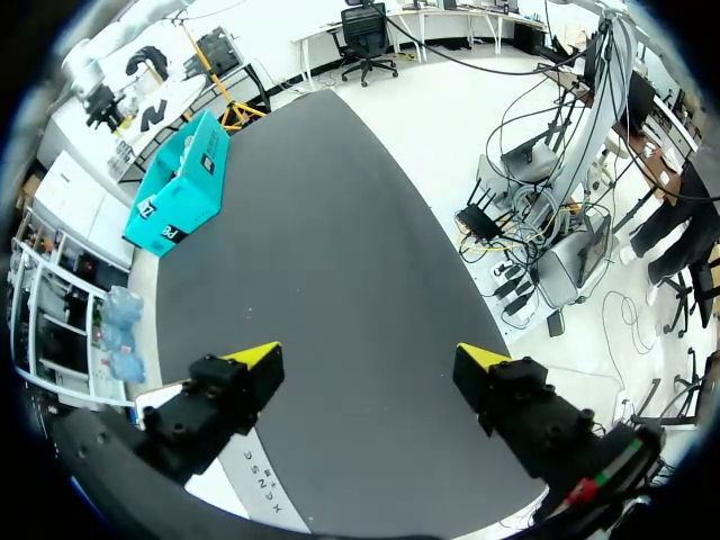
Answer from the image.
Relative to the camera, the spot at pixel x=279, y=284 sits at a depth of 384 millimeters.
Between the spot at pixel x=315, y=122 and the spot at pixel x=354, y=456, the lens is nearest to the spot at pixel x=354, y=456.
The real-world distance between the spot at pixel x=315, y=122 and the spot at pixel x=354, y=456 is approximately 743 millimeters.
The z-distance from the camera to the spot at pixel x=541, y=344 is 834 millimeters.
The image puts the spot at pixel x=285, y=407 at a depth of 302 millimeters.
The nearer to the camera, of the spot at pixel x=397, y=451 and the spot at pixel x=471, y=119, is the spot at pixel x=397, y=451.
The straight-line distance between the spot at pixel x=279, y=284 and the spot at pixel x=471, y=119 is 1905 millimeters.
